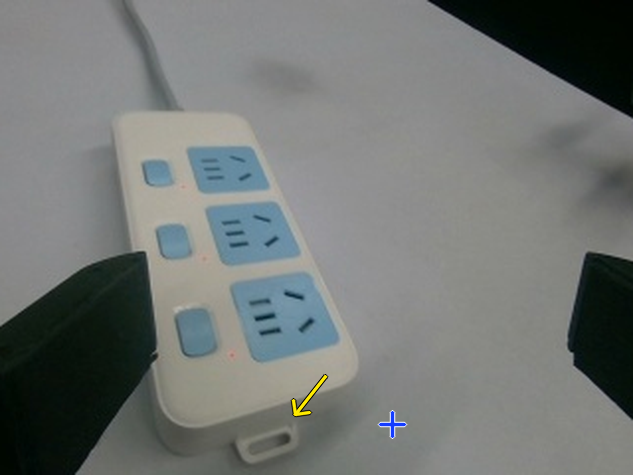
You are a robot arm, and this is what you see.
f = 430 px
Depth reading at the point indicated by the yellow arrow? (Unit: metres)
approx. 0.149 metres
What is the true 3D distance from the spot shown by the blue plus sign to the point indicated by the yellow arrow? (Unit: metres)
approx. 0.047 metres
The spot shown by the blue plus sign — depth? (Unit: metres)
approx. 0.172 metres
